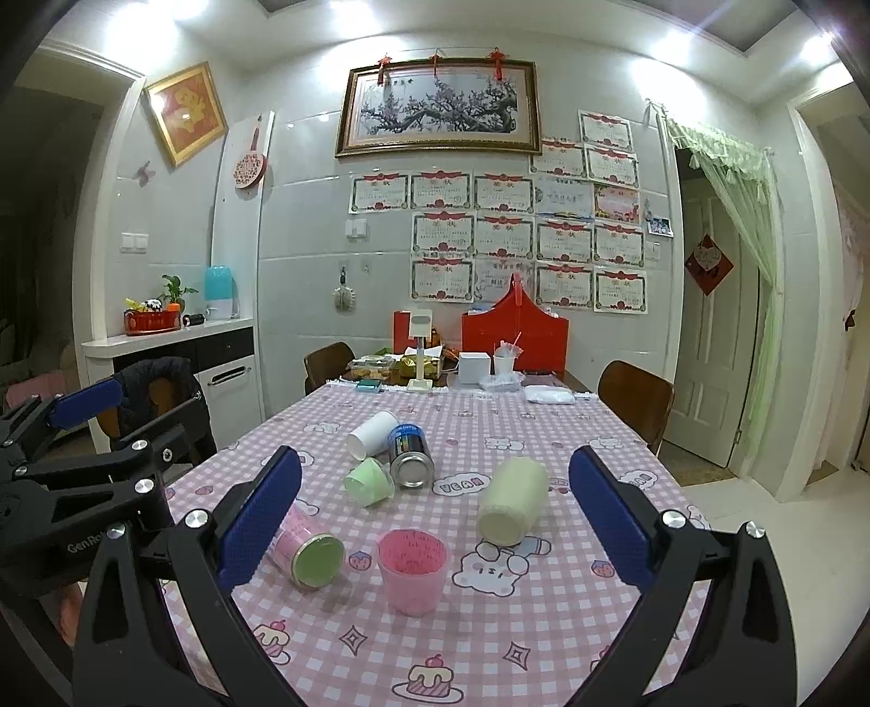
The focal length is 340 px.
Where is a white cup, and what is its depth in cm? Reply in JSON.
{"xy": [367, 440], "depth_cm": 54.1}
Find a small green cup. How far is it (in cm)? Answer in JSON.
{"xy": [370, 484], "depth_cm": 41.0}
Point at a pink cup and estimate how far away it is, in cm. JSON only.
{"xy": [412, 558], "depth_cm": 29.3}
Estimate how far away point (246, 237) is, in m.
1.49
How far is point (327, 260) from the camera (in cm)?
148.4
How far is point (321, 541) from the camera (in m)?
0.27
